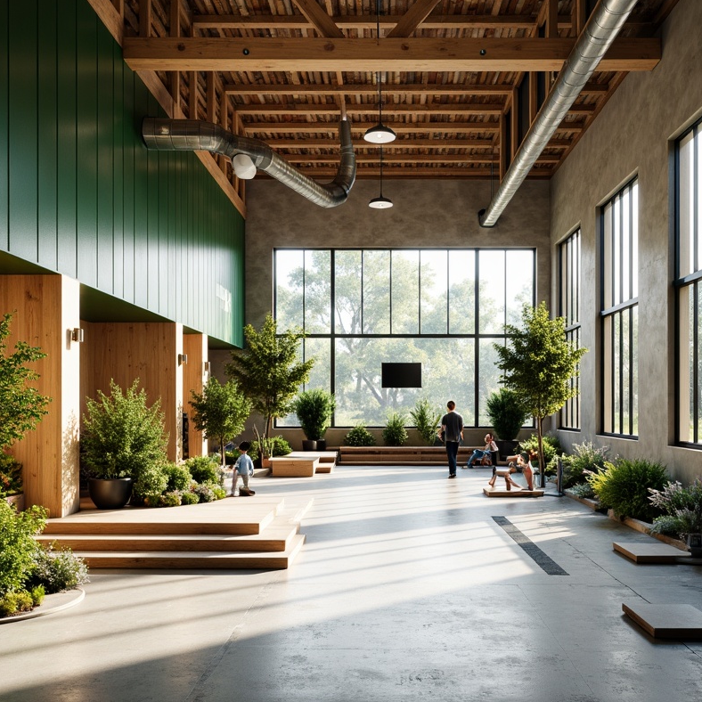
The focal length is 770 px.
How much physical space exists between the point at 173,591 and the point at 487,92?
1291 cm

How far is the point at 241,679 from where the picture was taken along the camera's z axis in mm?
4658

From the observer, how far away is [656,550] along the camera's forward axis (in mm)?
8482

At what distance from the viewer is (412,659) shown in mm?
5005

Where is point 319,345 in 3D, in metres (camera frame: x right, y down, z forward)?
(-0.97, -0.18, 23.68)

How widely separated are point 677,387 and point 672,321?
1013mm

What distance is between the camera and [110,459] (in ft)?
32.1

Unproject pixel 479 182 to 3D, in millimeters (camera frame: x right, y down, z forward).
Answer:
(3787, -4958, 22492)

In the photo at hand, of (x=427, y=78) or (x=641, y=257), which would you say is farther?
(x=427, y=78)

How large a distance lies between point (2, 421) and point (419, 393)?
31359mm

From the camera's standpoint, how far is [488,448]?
645 inches

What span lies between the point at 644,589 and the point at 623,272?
9239 millimetres

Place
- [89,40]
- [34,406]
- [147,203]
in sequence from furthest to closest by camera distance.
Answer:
[147,203]
[89,40]
[34,406]

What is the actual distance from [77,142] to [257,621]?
5947 millimetres

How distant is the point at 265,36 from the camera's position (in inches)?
566

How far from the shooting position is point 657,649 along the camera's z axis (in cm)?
521

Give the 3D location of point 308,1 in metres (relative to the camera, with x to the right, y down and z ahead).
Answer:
(-0.59, -4.92, 10.86)

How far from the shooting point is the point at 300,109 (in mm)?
17418

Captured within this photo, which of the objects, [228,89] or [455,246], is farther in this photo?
[455,246]

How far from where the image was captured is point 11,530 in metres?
6.16

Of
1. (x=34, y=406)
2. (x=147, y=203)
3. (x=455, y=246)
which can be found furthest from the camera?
(x=455, y=246)

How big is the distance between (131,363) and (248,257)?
9.31 metres

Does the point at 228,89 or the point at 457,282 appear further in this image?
the point at 457,282
